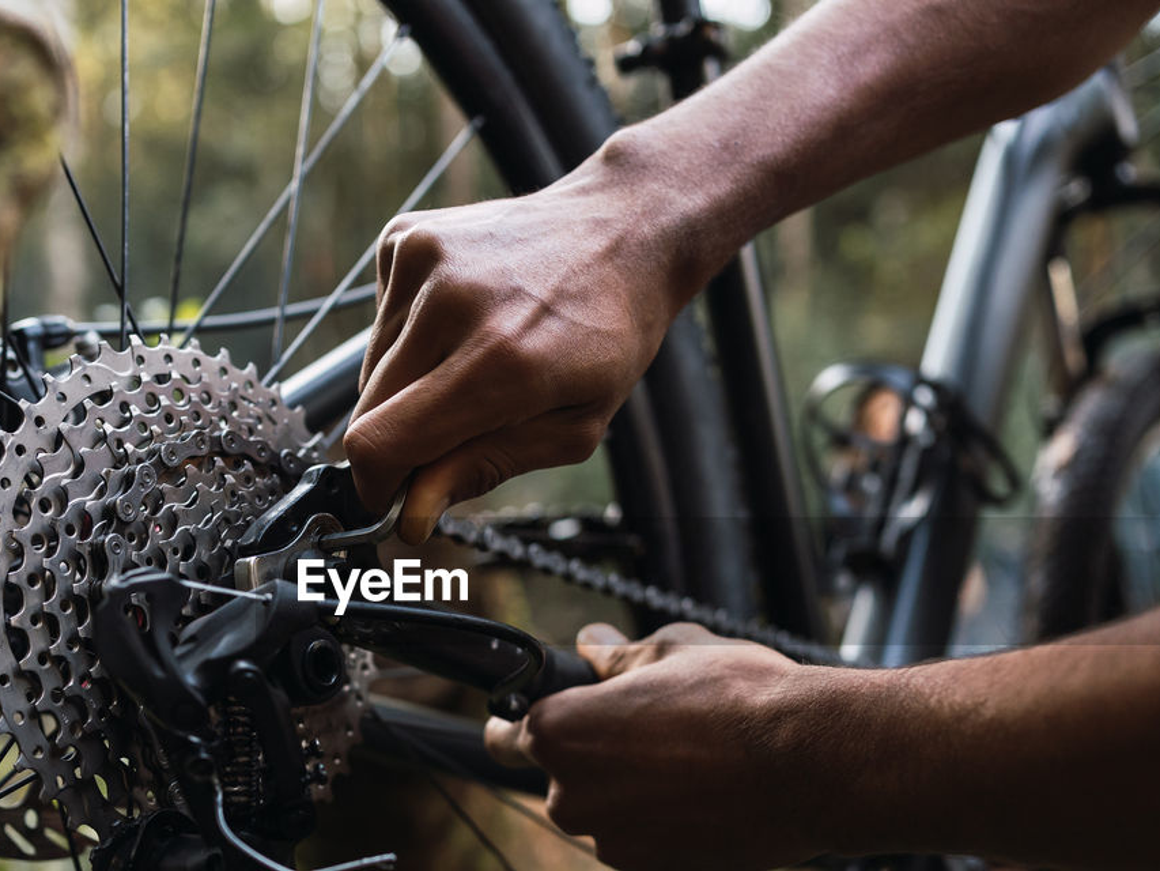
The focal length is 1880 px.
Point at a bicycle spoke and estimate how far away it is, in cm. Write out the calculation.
Pixel: (287, 191)
Endpoints: (180, 343), (405, 30)
Size in pixels = √((405 − 180)² + (343 − 30)²) = 385 px
Physical size ≈ 17.8 cm
Distance = focal length × physical size / size in pixels = 1880 × 17.8 / 385 = 86.9 cm
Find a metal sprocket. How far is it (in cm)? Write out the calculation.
Pixel: (104, 520)
Endpoints: (48, 844), (169, 346)
Size in pixels = √((169 − 48)² + (844 − 346)²) = 512 px
Physical size ≈ 18.7 cm
Distance = focal length × physical size / size in pixels = 1880 × 18.7 / 512 = 68.7 cm
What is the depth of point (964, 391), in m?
1.102
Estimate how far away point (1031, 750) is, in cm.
61.0
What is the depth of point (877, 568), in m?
1.085
